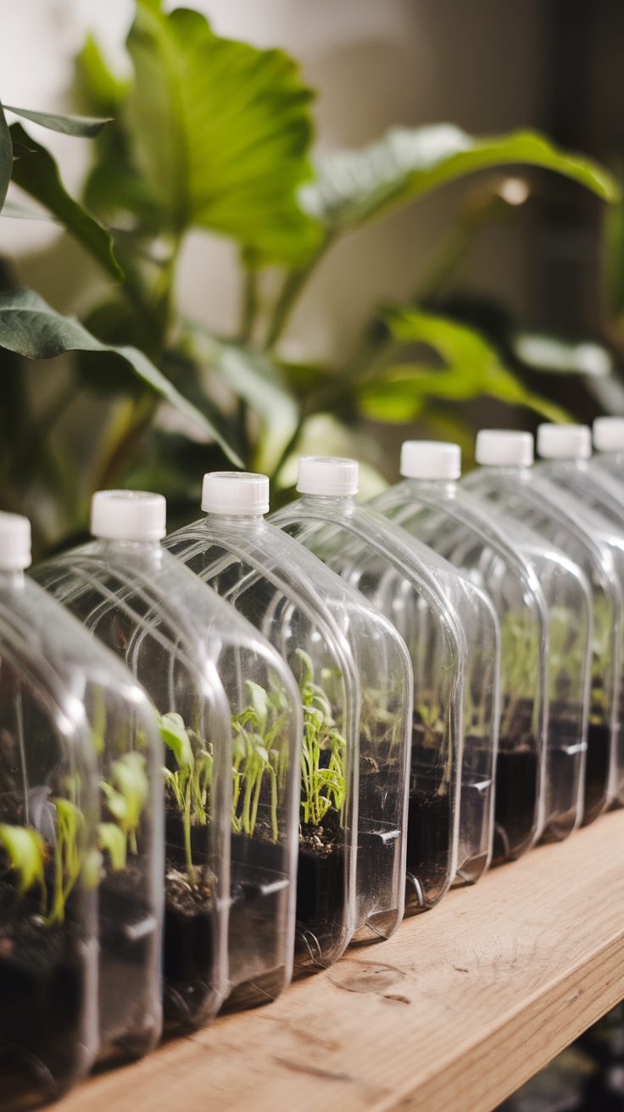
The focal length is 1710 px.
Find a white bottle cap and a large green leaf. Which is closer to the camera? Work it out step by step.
White bottle cap: at (128, 515), depth ~ 82.7 cm
Large green leaf: at (428, 170), depth ~ 137.3 cm
Comparison: 82.7 < 137.3
Answer: white bottle cap
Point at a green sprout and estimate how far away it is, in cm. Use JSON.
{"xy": [320, 751], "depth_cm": 91.5}
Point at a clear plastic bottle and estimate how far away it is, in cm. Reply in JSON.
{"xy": [203, 753], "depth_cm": 85.2}
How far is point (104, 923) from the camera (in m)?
0.774
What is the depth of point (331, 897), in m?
0.892
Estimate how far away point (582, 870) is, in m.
1.055
